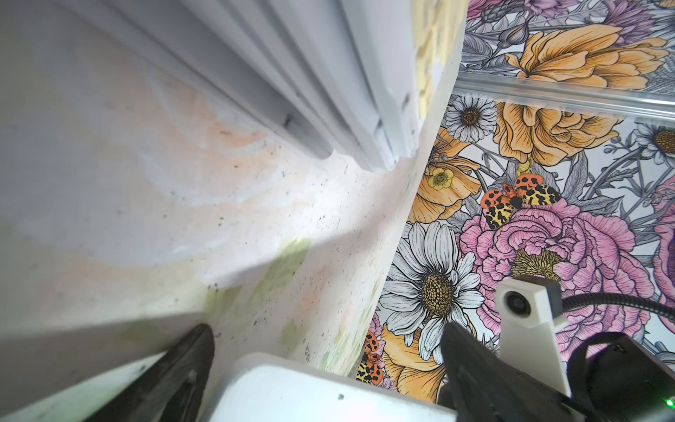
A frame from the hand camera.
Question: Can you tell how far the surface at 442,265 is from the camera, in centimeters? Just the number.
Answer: 63.2

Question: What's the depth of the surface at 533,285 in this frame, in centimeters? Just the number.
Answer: 20.7

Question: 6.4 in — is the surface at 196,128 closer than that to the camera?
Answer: Yes

